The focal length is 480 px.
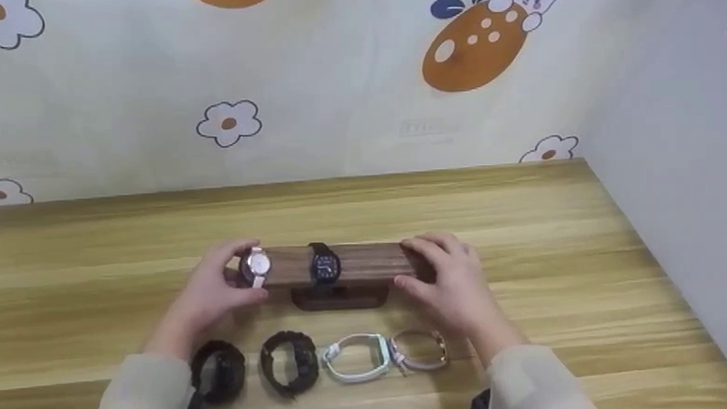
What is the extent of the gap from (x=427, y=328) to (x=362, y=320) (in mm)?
81

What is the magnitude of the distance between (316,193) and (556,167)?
0.398m

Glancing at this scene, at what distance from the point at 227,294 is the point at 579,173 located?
612 millimetres

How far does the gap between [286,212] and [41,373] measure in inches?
15.35

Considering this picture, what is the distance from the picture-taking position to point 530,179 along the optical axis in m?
0.834

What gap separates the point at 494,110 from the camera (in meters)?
0.763

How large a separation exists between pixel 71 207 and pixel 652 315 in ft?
2.724

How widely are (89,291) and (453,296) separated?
0.459 meters

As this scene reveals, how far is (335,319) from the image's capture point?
0.630 meters

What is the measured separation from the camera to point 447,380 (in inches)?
23.41

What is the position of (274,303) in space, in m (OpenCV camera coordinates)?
(-0.118, 0.132, 0.629)

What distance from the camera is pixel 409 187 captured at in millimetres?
780

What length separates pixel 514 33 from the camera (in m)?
0.647

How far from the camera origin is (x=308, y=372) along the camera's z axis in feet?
1.755

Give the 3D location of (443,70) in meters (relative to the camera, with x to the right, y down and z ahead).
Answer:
(0.100, -0.173, 0.666)

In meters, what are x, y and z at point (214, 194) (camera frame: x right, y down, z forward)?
(-0.234, -0.017, 0.739)

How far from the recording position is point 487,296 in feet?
1.767

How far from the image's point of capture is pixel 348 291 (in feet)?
2.106
